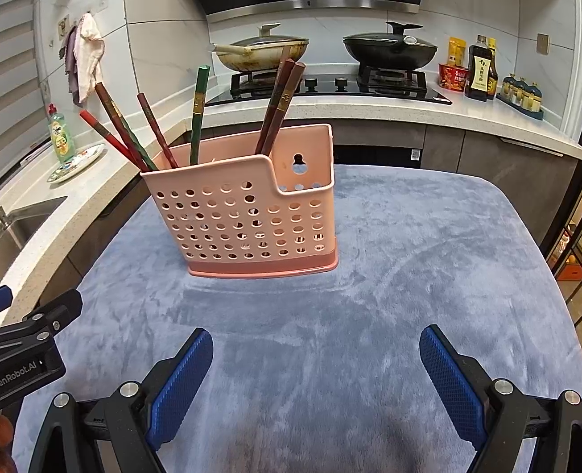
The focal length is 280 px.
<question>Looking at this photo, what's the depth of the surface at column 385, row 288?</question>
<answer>approx. 271 millimeters</answer>
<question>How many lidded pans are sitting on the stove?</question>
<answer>Two pans.</answer>
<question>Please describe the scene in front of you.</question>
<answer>You are in a kitchen, facing a blue-grey surface with a pink perforated basket holding chopsticks or similar sticks. Behind it, a pale counter runs around the room with a stove, pans and some bottles on it. Parts of black robot arms and grippers are visible near the bottom of the view.</answer>
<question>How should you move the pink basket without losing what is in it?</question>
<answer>Grip it firmly by its rim or sides and keep it upright so the long sticks don't tip out.</answer>
